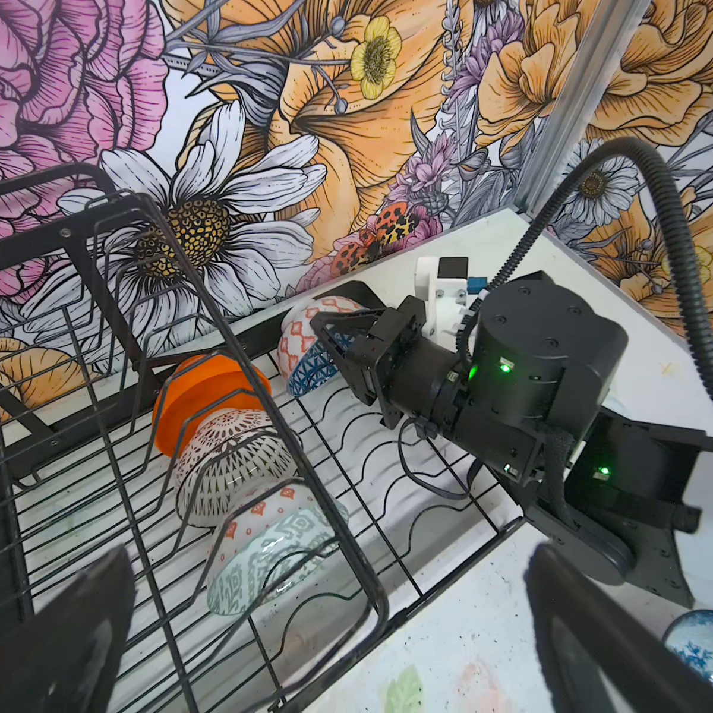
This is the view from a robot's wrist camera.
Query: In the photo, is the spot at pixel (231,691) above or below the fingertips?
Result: below
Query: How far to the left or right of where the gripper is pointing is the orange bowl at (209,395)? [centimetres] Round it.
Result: 10 centimetres left
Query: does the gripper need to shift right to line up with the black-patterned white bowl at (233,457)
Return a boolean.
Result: false
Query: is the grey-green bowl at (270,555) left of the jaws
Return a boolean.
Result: true
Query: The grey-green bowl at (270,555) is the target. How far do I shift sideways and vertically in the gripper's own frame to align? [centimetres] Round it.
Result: 4 centimetres left / 16 centimetres down
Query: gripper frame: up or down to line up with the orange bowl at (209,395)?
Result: down
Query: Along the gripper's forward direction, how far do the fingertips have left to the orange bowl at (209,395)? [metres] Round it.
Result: about 0.23 metres
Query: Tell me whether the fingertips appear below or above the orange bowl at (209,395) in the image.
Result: below
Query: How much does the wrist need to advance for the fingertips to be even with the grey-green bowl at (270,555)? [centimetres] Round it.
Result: about 13 centimetres
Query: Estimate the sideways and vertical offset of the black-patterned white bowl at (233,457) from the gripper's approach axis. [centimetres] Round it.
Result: 7 centimetres left / 12 centimetres down
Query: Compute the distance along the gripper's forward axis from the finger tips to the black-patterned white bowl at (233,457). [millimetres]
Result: about 175 millimetres
